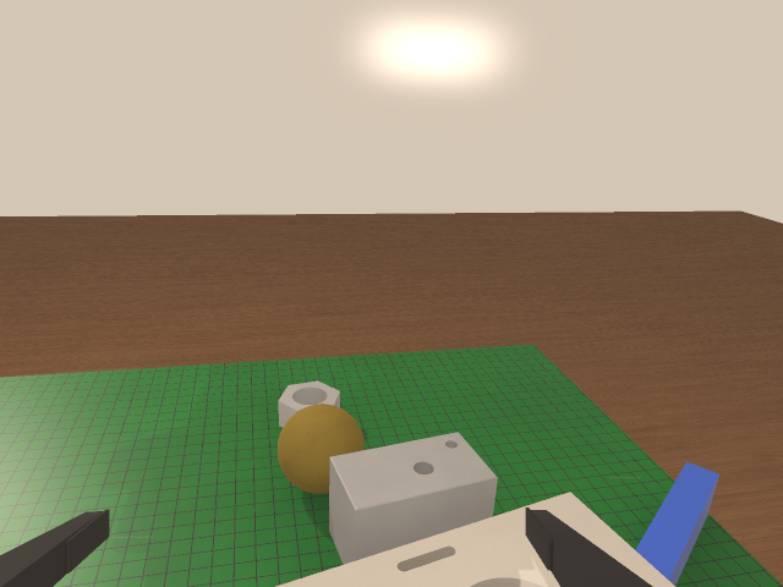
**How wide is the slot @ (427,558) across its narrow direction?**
0.4 centimeters

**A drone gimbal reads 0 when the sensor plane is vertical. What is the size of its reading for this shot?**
20 deg

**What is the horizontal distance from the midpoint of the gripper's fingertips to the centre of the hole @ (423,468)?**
10.9 centimeters

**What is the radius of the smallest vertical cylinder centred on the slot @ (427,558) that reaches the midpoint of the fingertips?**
5.3 centimeters

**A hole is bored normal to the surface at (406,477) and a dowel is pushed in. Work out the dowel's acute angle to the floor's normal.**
0 deg

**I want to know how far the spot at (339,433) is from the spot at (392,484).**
4.6 centimeters

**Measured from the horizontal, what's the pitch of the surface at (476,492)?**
90 deg

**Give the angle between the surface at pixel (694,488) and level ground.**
0 deg

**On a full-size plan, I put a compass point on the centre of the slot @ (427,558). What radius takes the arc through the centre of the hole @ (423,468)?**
6.1 centimeters

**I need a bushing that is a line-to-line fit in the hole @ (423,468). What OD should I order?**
0.9 centimeters

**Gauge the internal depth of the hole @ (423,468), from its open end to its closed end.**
0.6 centimeters

